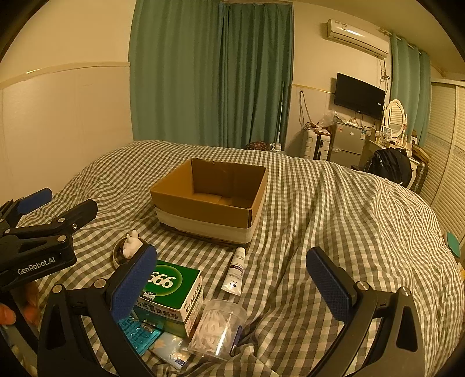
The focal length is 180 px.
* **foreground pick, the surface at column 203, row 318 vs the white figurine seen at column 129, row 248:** the surface at column 203, row 318
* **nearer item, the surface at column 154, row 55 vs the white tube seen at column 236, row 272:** the white tube seen at column 236, row 272
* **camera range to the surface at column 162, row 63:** 961 mm
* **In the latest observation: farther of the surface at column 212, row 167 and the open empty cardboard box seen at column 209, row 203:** the surface at column 212, row 167
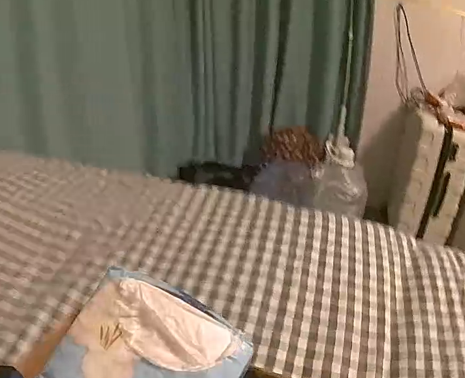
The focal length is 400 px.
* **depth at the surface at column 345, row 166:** 1568 mm
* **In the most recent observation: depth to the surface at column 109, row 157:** 1415 mm
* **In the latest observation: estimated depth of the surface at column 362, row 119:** 2056 mm
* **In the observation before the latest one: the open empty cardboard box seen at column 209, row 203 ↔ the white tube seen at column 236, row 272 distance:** 131 mm
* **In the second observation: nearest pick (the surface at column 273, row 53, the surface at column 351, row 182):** the surface at column 351, row 182
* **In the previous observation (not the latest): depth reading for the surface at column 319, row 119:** 1939 mm
